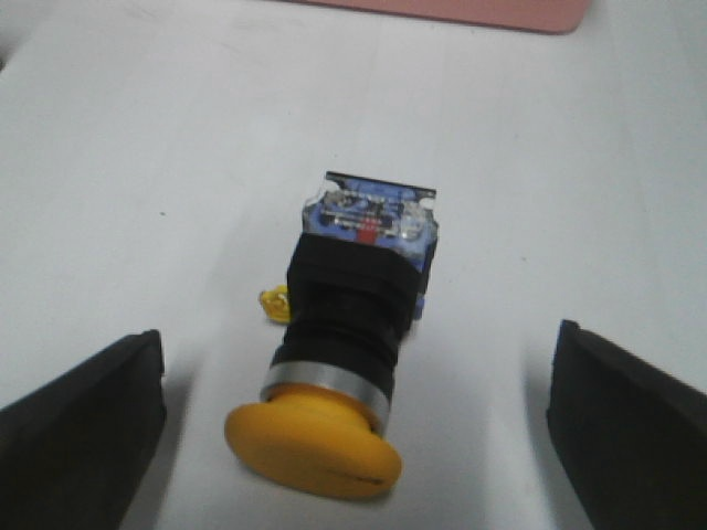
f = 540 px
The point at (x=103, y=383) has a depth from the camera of 9.0 cm.
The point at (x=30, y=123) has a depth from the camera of 19.4 cm.
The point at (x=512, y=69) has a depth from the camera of 22.3 cm.
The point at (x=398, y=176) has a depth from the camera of 18.7 cm.
